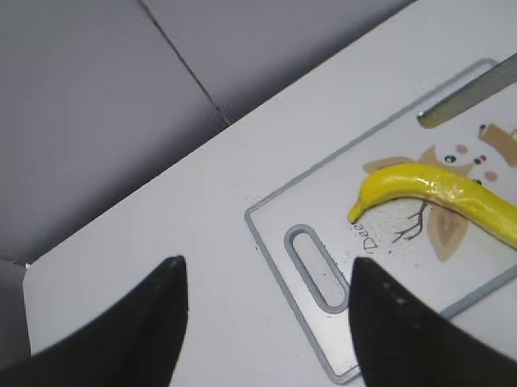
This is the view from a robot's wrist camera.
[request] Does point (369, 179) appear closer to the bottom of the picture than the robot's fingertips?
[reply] No
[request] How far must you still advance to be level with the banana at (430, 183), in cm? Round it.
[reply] 29 cm
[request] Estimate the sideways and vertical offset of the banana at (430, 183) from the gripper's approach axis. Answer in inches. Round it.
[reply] Right by 7 in, down by 3 in
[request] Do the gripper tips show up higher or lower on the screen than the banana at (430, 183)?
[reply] Lower
